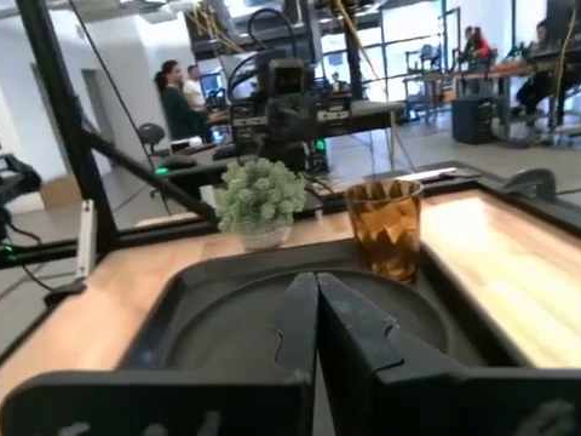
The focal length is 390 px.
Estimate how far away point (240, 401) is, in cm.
3.4
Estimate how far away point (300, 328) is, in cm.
7.3
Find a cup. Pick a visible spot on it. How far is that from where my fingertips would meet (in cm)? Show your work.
Where the fingertips would meet: pixel (319, 288), depth ~ 10.9 cm
Cup: pixel (383, 235), depth ~ 45.2 cm
Forward = object depth - fingertip depth = 45.2 - 10.9 = 34.3 cm
Right of the fingertips ~ 10.7 cm
Down from the fingertips ~ -0.2 cm
Distance = sqrt(forward**2 + right**2 + down**2) = sqrt(34.3**2 + 10.7**2 + (-0.2)**2) = 35.9 cm
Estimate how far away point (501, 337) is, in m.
0.326
